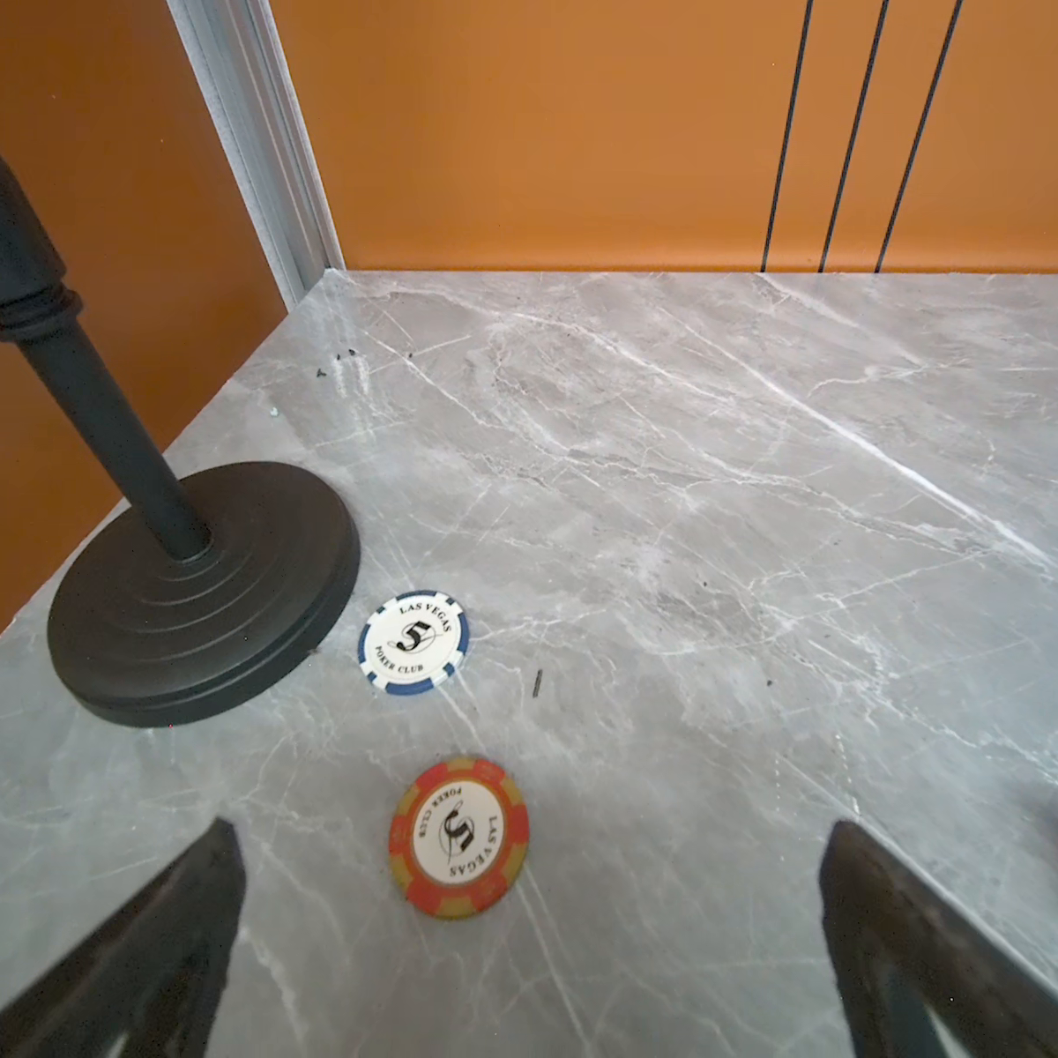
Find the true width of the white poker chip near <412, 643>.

4.0 centimetres.

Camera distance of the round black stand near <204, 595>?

21.7 centimetres.

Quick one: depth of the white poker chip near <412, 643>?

21.3 centimetres.

